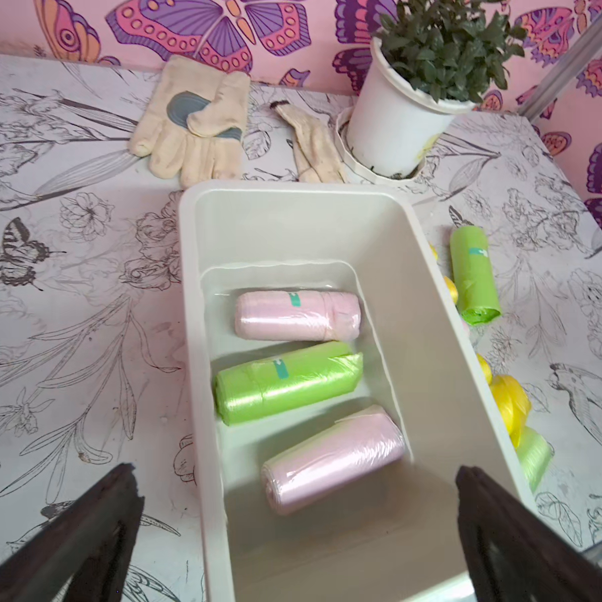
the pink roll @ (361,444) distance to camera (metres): 0.31
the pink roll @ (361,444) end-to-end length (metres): 0.14
